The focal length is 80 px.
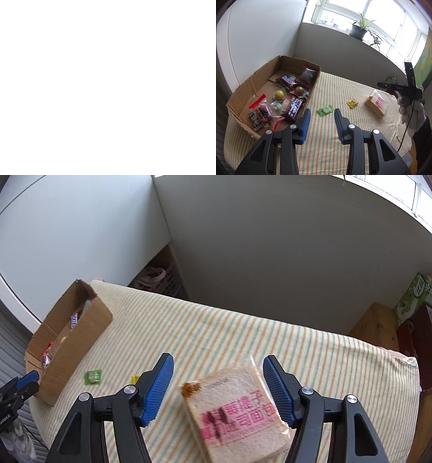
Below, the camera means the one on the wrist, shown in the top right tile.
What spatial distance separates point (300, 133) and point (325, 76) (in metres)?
0.288

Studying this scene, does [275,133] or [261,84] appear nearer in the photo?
[275,133]

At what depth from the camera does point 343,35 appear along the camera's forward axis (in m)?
0.563

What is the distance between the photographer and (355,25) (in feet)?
1.652

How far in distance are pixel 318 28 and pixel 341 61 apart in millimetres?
368

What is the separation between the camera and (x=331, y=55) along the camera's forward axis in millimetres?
696

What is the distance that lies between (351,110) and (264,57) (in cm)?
39.2

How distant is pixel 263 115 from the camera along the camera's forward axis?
5.10 inches

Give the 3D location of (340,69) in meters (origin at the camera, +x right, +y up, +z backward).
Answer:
(0.174, 0.195, -0.786)

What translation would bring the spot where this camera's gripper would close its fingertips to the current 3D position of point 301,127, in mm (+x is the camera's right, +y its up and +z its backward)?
(-21, -4, 56)

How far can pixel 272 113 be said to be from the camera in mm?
149

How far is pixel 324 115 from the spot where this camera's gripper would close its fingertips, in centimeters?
9.5

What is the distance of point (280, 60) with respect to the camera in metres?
0.266

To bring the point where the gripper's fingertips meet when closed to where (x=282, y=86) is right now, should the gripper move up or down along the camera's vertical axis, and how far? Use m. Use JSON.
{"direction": "up", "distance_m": 0.045}

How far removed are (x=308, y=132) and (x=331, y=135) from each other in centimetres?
5.6

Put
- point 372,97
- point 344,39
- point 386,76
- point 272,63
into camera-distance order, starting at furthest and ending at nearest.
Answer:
point 386,76 > point 344,39 > point 372,97 > point 272,63

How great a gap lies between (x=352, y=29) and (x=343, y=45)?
190 mm

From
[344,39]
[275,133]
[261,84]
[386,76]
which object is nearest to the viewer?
[275,133]

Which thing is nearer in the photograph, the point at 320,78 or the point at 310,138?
the point at 310,138

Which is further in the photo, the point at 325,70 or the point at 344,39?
the point at 325,70

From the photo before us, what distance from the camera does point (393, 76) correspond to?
2.531ft

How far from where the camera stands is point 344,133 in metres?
0.070

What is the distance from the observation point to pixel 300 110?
18.6 cm

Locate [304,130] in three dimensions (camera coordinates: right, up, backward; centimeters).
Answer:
(-1.9, -4.2, -7.6)

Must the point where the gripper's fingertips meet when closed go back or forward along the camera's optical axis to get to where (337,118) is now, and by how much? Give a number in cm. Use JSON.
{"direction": "back", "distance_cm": 3.4}

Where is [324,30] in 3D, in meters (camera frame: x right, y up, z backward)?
(0.019, 0.474, -0.543)

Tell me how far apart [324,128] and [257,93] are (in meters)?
0.213
